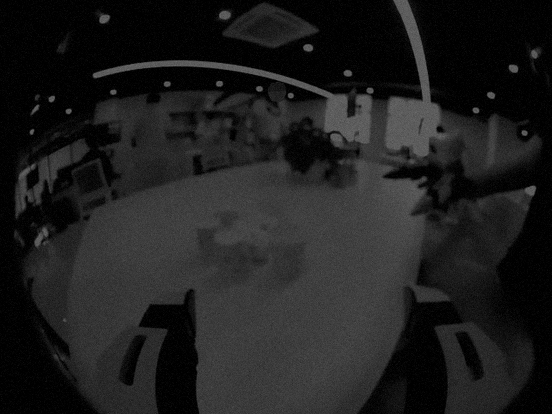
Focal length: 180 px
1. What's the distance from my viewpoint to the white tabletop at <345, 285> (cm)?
30.9 centimeters
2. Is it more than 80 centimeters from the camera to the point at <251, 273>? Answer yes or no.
no
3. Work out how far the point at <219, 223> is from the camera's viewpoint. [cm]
33.3 centimeters
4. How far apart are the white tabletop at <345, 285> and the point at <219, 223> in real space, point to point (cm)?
26.3 centimeters
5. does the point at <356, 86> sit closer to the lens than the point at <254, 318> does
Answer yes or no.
no
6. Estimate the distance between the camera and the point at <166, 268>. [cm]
30.5 centimeters
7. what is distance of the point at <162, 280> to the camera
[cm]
27.3 centimeters
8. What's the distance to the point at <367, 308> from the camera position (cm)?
25.6 centimeters
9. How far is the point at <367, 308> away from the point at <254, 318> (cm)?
18.1 centimeters
